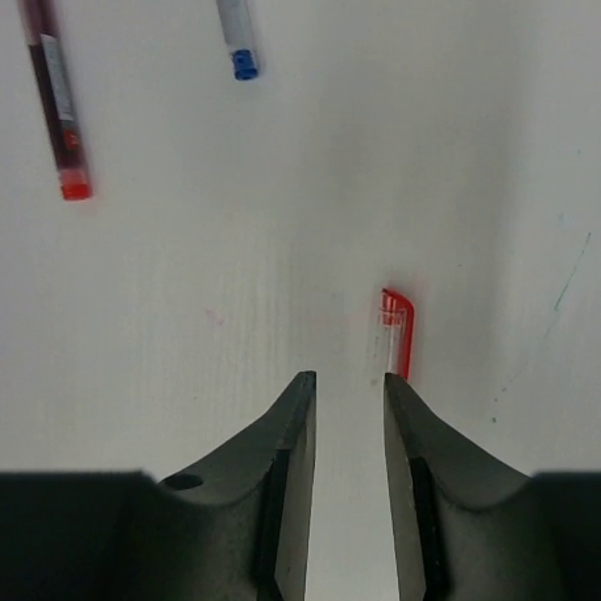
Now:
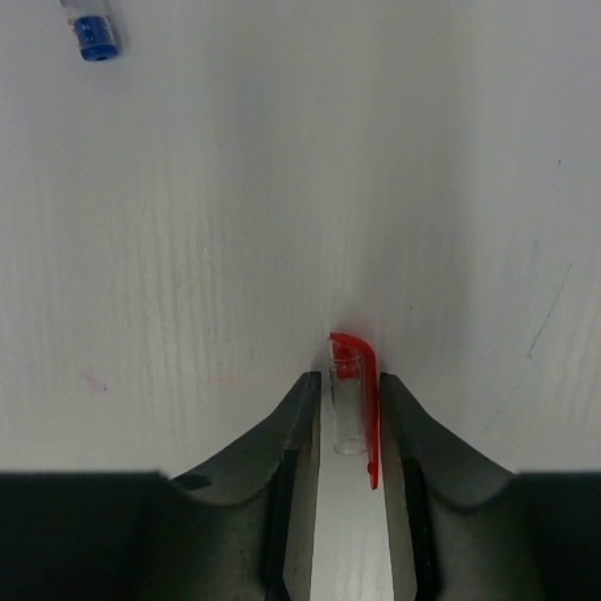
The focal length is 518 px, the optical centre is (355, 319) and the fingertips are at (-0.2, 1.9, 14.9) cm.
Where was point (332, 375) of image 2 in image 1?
[379, 321]
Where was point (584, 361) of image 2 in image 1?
[600, 317]
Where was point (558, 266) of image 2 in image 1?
[578, 235]
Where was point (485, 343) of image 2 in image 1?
[513, 299]
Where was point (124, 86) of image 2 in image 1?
[259, 97]
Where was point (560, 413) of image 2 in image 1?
[580, 362]
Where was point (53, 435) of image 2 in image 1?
[178, 360]
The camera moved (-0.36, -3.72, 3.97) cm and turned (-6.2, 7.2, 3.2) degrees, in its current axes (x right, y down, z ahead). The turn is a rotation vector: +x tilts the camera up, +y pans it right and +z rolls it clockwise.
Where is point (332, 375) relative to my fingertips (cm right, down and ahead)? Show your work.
In image 1: (379, 321)
Lens distortion: small
Without the rotation = (379, 321) rotated by (6.2, -7.2, -3.2) degrees = (312, 265)
Disparity in y = 265 - 375 = -110 px
Pixels from centre = 265 - 319 = -54 px
Depth = (focal length * move down - pixels from centre * move ahead) / disparity = (518 * (-3.72) - (-54) * 3.97) / (-110) = (-1926.96 - (-214.38)) / (-110) = -1712.58 / (-110) = 15.6 cm
Right of the camera = (x - centre x) * depth / focal length = (332 - 355) * 15.6 / 518 = -0.7 cm
Down from the camera = (y - centre y) * depth / focal length = (375 - 319) * 15.6 / 518 = 1.7 cm
From the fingertips = (right, down, depth) - fingertips = (-0.7, 1.7, 15.6) - (-0.2, 1.9, 14.9) = (-0.5, -0.2, 0.7) cm
Between the fingers? maybe
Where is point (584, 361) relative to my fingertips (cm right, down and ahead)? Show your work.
In image 1: (600, 317)
Lens distortion: small
Without the rotation = (600, 317) rotated by (6.2, -7.2, -3.2) degrees = (524, 251)
Disparity in y = 251 - 361 = -110 px
Pixels from centre = 251 - 319 = -68 px
Depth = (focal length * move down - pixels from centre * move ahead) / disparity = (518 * (-3.72) - (-68) * 3.97) / (-110) = (-1926.96 - (-269.96)) / (-110) = -1657 / (-110) = 15.1 cm
Right of the camera = (x - centre x) * depth / focal length = (584 - 355) * 15.1 / 518 = 6.7 cm
Down from the camera = (y - centre y) * depth / focal length = (361 - 319) * 15.1 / 518 = 1.2 cm
From the fingertips = (right, down, depth) - fingertips = (6.7, 1.2, 15.1) - (-0.2, 1.9, 14.9) = (6.9, -0.7, 0.2) cm
Between the fingers? no
